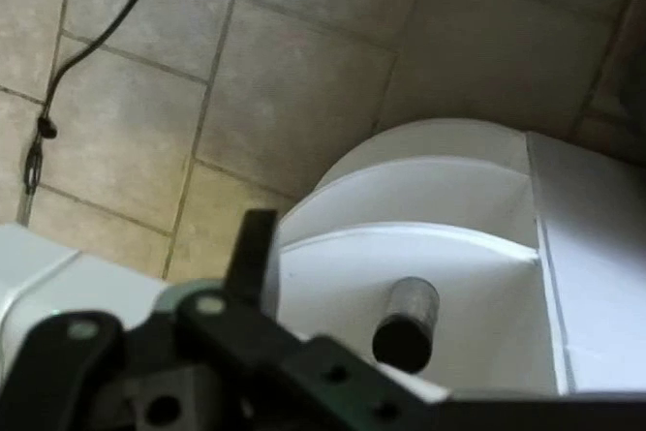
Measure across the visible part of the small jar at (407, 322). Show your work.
Physical span ≈ 3.9 cm
Edge pixels: (384, 315), (434, 332)
Apparent span = √((434 - 384)² + (332 - 315)²) = 53 px
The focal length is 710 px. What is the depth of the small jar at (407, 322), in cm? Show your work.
Distance from the camera = focal length · physical span / apparent span = 710 · 3.9 / 53 = 52.2 cm
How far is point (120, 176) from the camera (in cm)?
129.0
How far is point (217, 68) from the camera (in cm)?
119.5
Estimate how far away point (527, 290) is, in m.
0.560
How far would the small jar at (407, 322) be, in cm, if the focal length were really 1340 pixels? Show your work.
Distance from the camera = focal length · physical span / apparent span = 1340 · 3.9 / 53 = 98.6 cm
